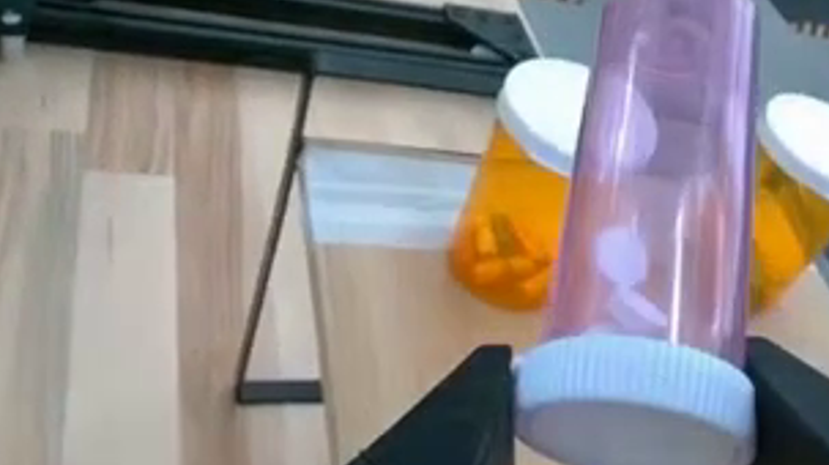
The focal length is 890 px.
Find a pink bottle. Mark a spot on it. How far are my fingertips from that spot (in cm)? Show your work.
Where the fingertips would meet: at (613, 381), depth ≈ 10.9 cm
Pink bottle: at (633, 389), depth ≈ 8.7 cm
Ahead = object depth - fingertip depth = 8.7 - 10.9 = -2.2 cm
Right of the fingertips ≈ 0.0 cm
Down from the fingertips ≈ -0.3 cm
Total distance = sqrt(ahead^2 + right^2 + down^2) = sqrt((-2.2)^2 + 0.0^2 + (-0.3)^2) = 2.2 cm
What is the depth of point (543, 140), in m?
0.23
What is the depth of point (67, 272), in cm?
40.2
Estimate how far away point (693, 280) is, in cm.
9.8
